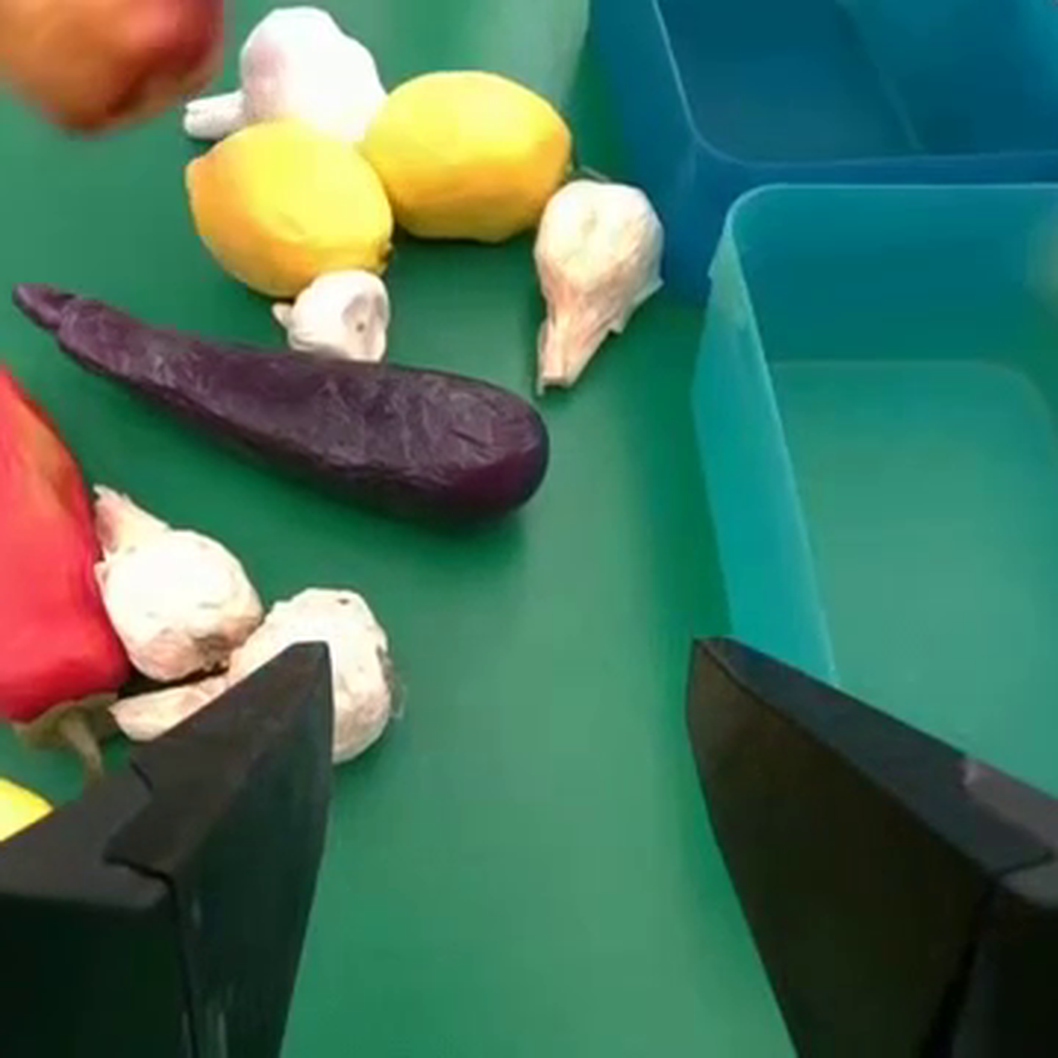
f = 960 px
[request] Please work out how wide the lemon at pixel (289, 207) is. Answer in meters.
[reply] Roughly 0.058 m.
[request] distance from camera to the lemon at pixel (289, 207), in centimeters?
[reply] Roughly 28.6 cm.
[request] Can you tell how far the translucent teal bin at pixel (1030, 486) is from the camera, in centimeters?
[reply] Roughly 28.2 cm.
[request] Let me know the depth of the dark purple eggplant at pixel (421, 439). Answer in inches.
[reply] Roughly 10.0 in.
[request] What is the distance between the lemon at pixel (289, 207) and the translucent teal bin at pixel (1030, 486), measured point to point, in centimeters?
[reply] Roughly 23.7 cm.
